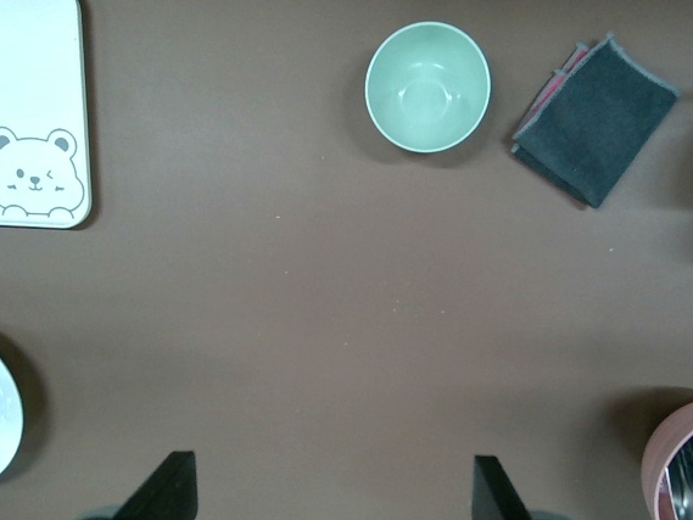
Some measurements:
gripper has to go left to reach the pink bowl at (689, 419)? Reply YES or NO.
NO
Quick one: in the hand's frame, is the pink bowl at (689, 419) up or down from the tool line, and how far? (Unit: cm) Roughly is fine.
Move the gripper 10 cm down.
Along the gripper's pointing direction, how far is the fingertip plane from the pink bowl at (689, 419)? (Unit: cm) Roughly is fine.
It's 29 cm.
